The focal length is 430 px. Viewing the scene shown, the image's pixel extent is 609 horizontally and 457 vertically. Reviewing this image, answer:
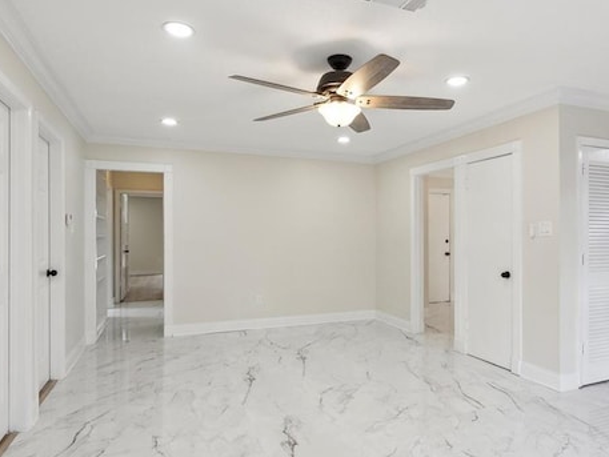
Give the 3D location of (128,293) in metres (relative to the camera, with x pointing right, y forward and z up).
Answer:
(-3.56, 9.18, -1.34)

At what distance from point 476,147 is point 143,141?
3.81m

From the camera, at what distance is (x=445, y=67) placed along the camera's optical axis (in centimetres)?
293

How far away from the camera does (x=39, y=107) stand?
10.7 ft

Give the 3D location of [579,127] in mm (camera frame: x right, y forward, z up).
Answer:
(2263, 3392, 835)

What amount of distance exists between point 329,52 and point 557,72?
5.39 ft

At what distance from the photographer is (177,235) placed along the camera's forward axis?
5.49 m

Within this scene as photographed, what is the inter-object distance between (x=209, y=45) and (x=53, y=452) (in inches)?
100

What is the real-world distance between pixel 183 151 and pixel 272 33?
3.28m

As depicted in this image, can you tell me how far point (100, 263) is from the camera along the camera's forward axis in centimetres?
645

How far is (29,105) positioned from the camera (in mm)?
2967

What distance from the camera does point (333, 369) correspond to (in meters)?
3.97

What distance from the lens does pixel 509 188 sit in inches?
151

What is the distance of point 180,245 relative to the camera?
549cm

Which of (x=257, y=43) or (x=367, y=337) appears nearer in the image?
(x=257, y=43)

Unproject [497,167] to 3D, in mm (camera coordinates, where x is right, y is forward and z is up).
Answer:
(1841, 3976, 582)

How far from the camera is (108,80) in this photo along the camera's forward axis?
3.43 metres

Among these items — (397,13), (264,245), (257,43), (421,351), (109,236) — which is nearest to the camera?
(397,13)

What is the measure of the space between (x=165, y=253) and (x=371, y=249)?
278cm

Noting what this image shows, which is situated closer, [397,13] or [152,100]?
[397,13]

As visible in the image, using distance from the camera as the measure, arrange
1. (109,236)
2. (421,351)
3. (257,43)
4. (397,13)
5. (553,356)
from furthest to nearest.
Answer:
(109,236) > (421,351) > (553,356) > (257,43) > (397,13)

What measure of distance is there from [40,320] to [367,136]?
11.8 feet

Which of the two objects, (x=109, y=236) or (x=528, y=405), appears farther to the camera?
(x=109, y=236)
